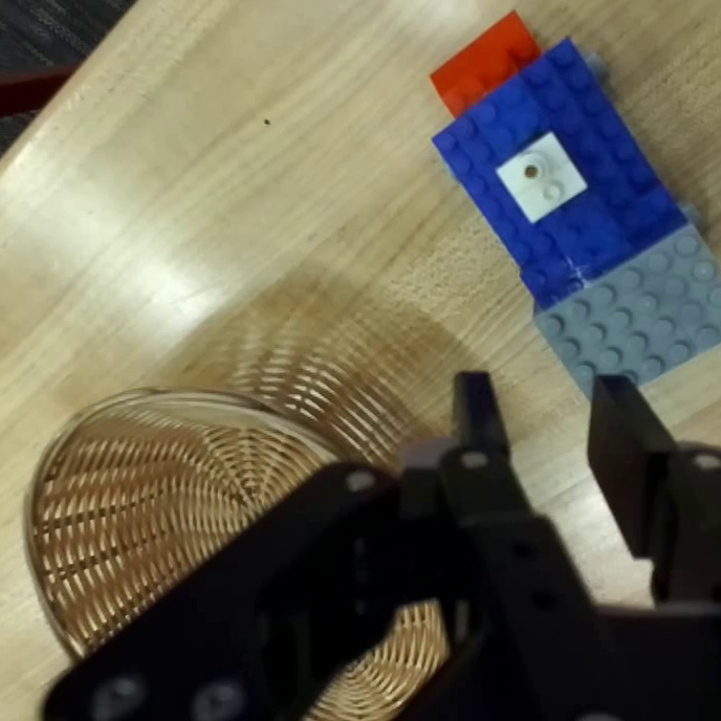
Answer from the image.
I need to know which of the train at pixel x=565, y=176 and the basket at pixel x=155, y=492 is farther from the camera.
basket

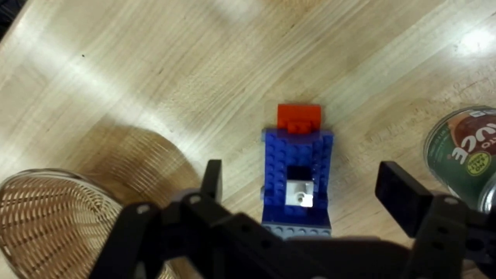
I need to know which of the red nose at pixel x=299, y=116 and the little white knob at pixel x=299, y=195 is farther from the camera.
red nose

